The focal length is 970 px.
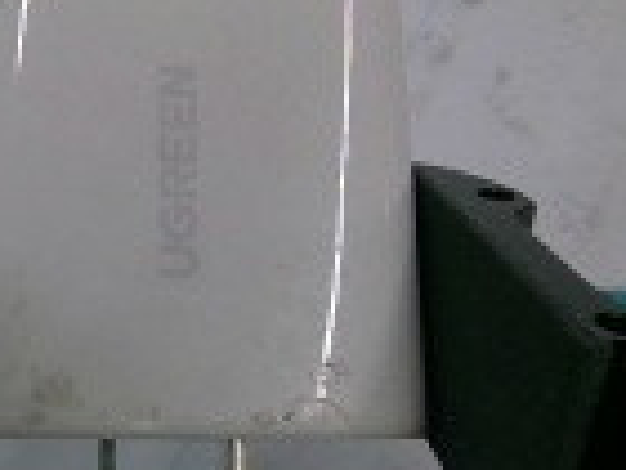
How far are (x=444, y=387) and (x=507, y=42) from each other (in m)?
0.089

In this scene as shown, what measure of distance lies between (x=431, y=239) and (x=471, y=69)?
7.6 centimetres

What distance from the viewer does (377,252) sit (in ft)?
0.322

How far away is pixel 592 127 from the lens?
0.552 ft

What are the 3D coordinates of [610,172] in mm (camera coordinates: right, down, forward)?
(45, -10, 167)

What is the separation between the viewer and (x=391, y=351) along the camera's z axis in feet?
0.322

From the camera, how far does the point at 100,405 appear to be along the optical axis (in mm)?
89

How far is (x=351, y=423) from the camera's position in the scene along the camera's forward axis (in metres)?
0.095

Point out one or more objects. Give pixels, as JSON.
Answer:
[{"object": "small white charger", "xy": [172, 199]}]

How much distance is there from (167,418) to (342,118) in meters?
0.033

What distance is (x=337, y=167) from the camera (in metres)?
0.097

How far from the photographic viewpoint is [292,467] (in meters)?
0.150

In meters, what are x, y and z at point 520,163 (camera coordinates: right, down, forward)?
(0.032, -0.011, 0.166)

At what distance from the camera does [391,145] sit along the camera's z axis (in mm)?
100
